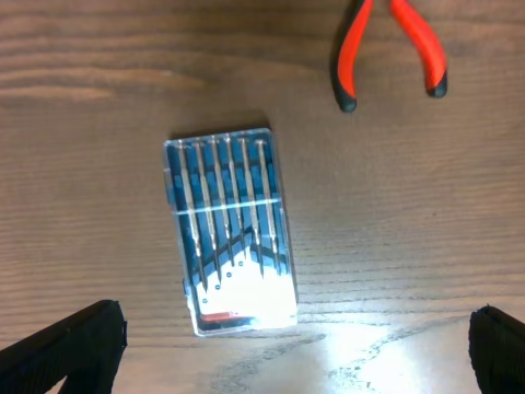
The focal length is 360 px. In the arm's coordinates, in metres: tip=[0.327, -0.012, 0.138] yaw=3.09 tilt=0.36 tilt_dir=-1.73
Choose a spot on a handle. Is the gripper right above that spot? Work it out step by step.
Handle: at (417, 27)
Going straight down, the gripper lands at: (289, 226)
Offset right in the image ≈ 0.079 m
Offset up in the image ≈ 0.127 m
Image right, in the arm's axes = (cos(yaw), sin(yaw)) = (cos(3.09), sin(3.09)) = (-0.999, 0.052)
Image up, in the arm's axes = (-sin(yaw), cos(yaw)) = (-0.052, -0.999)
Move = offset right · image right + offset up · image up = 0.079 · (-0.999, 0.052) + 0.127 · (-0.052, -0.999) = (-0.086, -0.123) m
Goal = tip + move = (0.327, -0.012) + (-0.086, -0.123) = (0.241, -0.135) m
Length of the move = √((-0.086)² + (-0.123)²) = 0.150 m
Lined up (within 0.02 m)? 0.150 ≥ 0.02, so no
